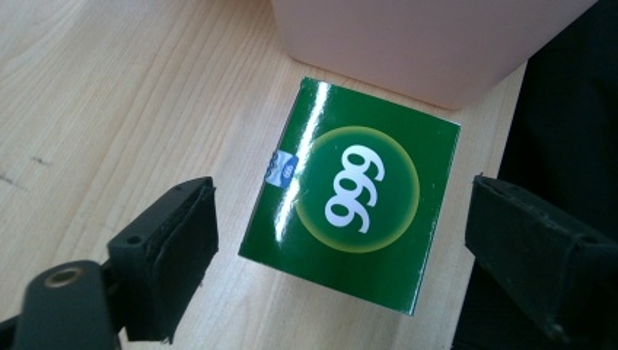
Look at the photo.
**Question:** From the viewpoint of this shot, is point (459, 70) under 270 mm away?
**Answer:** yes

